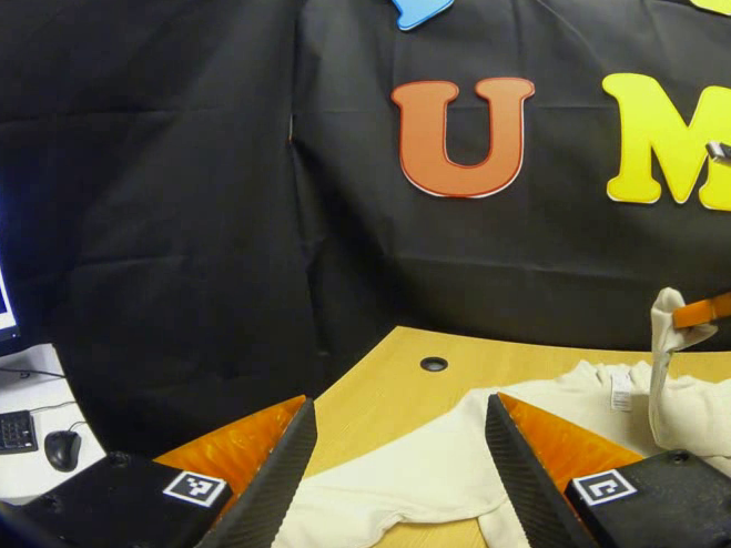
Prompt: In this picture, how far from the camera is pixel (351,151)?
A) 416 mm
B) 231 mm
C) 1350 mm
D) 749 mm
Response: D

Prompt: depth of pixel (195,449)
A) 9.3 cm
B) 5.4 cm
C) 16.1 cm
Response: A

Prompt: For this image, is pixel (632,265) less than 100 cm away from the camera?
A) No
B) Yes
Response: B

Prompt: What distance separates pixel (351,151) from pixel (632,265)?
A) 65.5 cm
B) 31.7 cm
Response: A

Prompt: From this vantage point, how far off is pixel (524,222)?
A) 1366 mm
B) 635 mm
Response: B

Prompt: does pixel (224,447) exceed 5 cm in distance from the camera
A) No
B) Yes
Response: B

